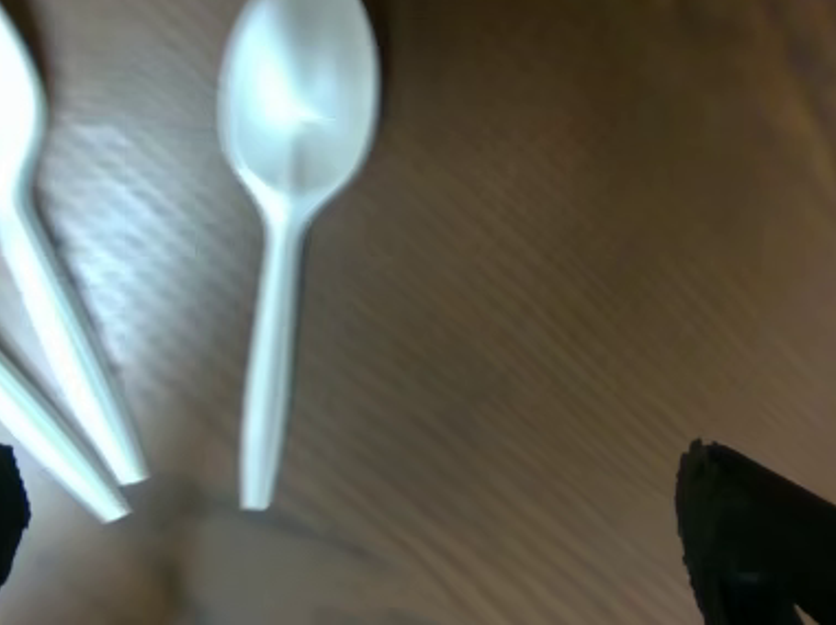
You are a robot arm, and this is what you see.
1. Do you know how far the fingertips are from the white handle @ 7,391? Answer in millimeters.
About 154 mm
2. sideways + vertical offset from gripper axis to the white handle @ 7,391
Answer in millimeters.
Left 99 mm / down 64 mm
